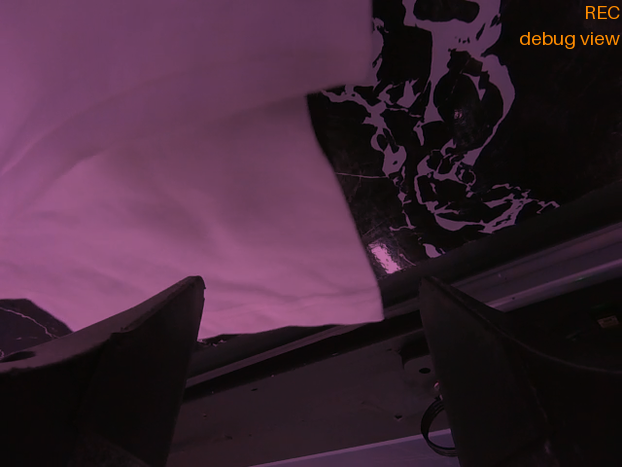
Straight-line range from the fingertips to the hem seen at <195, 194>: 6.1 centimetres.
